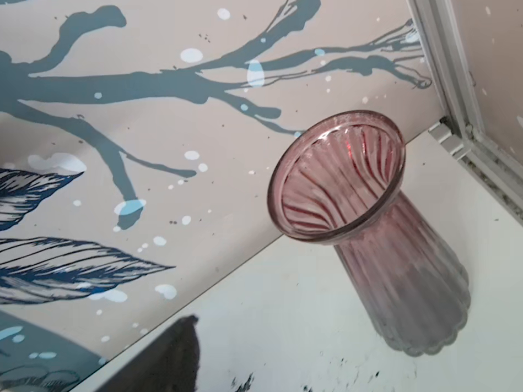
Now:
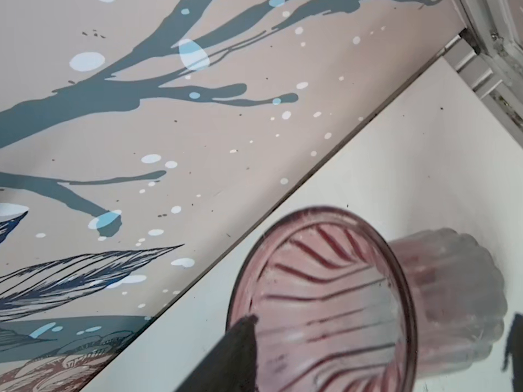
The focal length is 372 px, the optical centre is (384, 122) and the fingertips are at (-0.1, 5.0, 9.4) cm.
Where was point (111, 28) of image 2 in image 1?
[215, 37]
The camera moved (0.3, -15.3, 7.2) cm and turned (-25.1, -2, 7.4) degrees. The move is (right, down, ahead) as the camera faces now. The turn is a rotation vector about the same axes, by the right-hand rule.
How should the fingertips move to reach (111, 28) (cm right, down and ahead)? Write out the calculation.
Same point in image 1: (215, 37)
Lens distortion: small
Without the rotation = (215, 37) rotated by (25.1, 2, -7.4) degrees = (173, -134)
Parallax in y = -134 - 28 = -162 px
Pixels from centre = -134 - 122 = -256 px
Depth = (focal length × move down - pixels from centre × move ahead) / parallax = (372 × (-15.3) - (-256) × 7.2) / (-162) = (-5691.6 - (-1843.2)) / (-162) = -3848.4 / (-162) = 23.8 cm
Right of the camera ≈ -17.6 cm
Down from the camera ≈ -5.7 cm
From the fingertips = (right, down, depth) - fingertips = (-17.6, -5.7, 23.8) - (-0.1, 5.0, 9.4) = (-17.5, -10.7, 14.4) cm
Between the fingers? no
